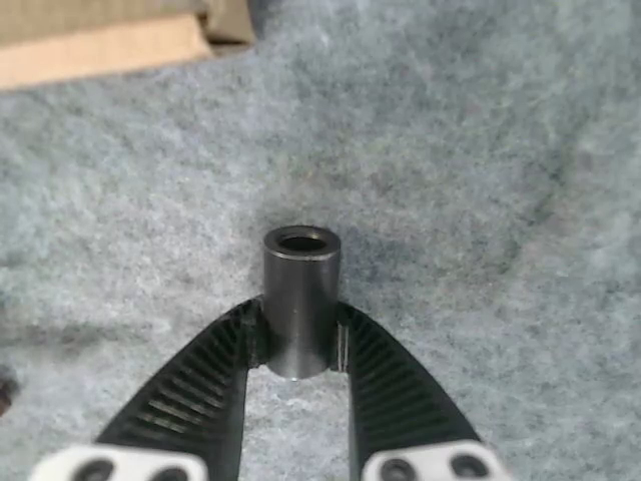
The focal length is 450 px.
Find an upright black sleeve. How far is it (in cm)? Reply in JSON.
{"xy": [300, 291], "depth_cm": 10.2}
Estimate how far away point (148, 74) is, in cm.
10.4
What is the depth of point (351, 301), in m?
0.123
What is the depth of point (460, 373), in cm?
12.8
